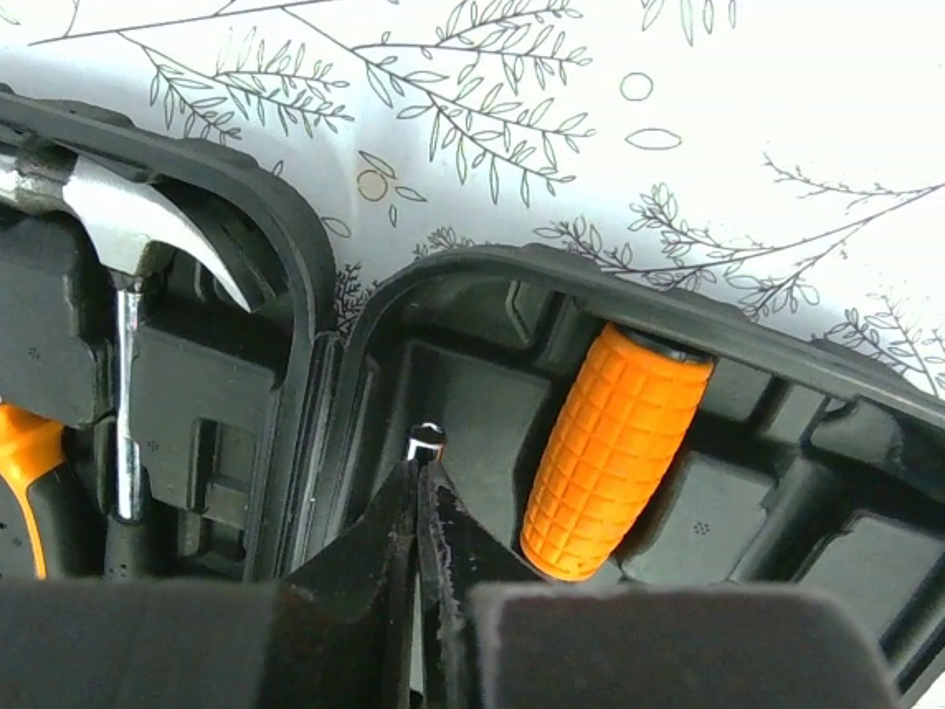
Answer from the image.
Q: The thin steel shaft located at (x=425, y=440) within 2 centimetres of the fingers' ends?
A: Yes.
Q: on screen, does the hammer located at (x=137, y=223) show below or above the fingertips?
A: Above.
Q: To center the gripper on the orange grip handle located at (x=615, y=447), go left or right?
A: Right.
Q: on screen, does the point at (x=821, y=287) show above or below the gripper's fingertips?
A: Above.
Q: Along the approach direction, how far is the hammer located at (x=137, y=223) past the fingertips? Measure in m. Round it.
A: 0.04 metres.
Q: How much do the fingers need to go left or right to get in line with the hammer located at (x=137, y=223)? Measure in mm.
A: Left by 64 millimetres.
